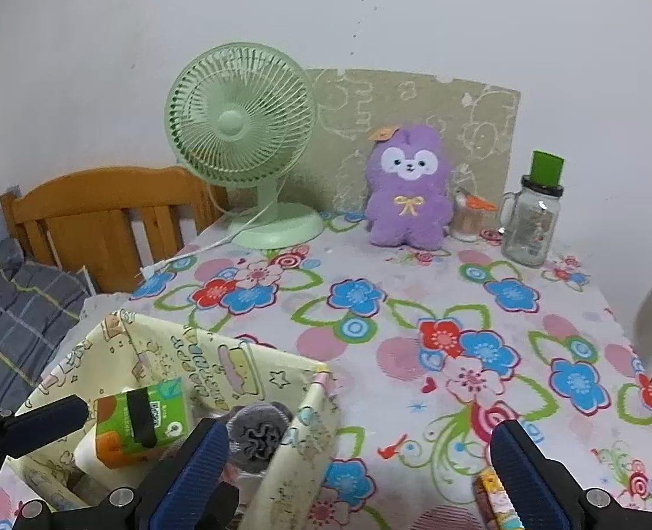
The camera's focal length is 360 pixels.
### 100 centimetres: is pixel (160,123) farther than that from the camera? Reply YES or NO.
NO.

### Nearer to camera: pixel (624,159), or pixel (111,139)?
Pixel (624,159) is in front.

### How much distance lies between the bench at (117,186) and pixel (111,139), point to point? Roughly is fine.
~12 centimetres

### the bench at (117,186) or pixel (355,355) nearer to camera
Pixel (355,355) is nearer.

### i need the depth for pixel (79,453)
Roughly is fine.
It's about 19 centimetres away.

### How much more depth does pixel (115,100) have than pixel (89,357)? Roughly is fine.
Close to 44 centimetres.

